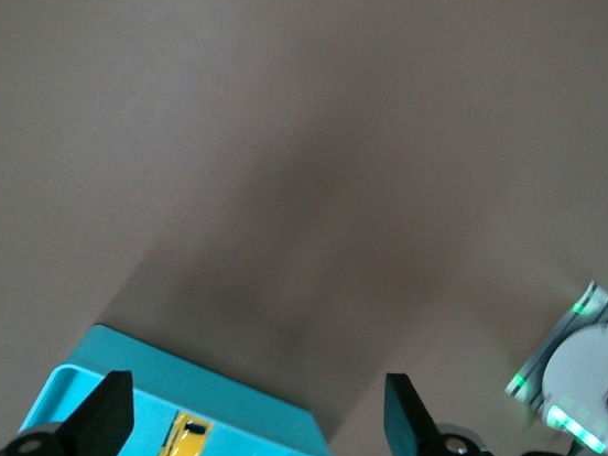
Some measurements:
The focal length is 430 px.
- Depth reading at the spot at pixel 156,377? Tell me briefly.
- The depth is 17.1 inches.
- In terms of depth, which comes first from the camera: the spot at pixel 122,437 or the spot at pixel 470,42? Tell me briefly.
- It looks like the spot at pixel 122,437 is nearer.
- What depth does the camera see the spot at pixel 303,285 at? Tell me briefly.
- Roughly 20.3 inches.
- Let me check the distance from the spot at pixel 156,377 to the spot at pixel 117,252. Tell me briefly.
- I'd say 5.5 inches.
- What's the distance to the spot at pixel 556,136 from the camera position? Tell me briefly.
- It's roughly 21.3 inches from the lens.
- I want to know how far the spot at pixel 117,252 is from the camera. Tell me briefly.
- Roughly 18.0 inches.
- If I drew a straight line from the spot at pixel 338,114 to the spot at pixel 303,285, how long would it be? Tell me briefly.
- Best guess: 8.0 inches.
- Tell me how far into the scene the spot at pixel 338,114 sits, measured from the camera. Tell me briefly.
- Roughly 18.6 inches.
